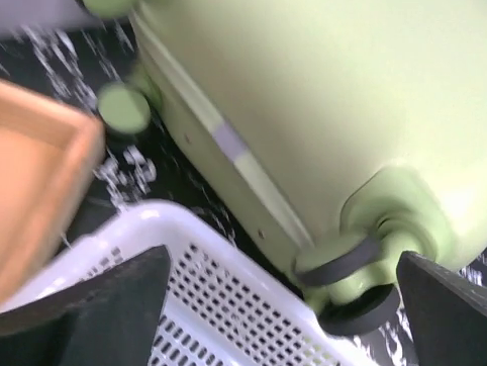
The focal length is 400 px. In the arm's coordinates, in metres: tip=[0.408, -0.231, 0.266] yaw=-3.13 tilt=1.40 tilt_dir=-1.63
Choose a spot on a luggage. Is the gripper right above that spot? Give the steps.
Luggage: at (373, 111)
Spot straight below the gripper: (180, 356)
Gap right in the picture ≈ 0.071 m
Gap up in the picture ≈ 0.125 m
Picture right, in the arm's axes = (cos(yaw), sin(yaw)) = (cos(-3.13), sin(-3.13)) = (-1.000, -0.012)
Picture up, in the arm's axes = (-sin(yaw), cos(yaw)) = (0.012, -1.000)
Move = gap right × picture right + gap up × picture up = 0.071 × (-1.000, -0.012) + 0.125 × (0.012, -1.000) = (-0.069, -0.126) m
Target = tip + move = (0.408, -0.231) + (-0.069, -0.126) = (0.339, -0.357) m
Length of the move = √((-0.069)² + (-0.126)²) = 0.144 m
Lined up (within 0.02 m)? 0.144 ≥ 0.02, so no
